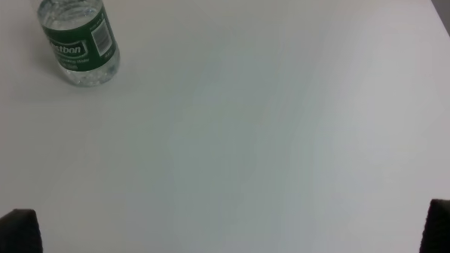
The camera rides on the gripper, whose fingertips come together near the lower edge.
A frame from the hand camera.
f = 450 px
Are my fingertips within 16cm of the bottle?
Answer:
No.
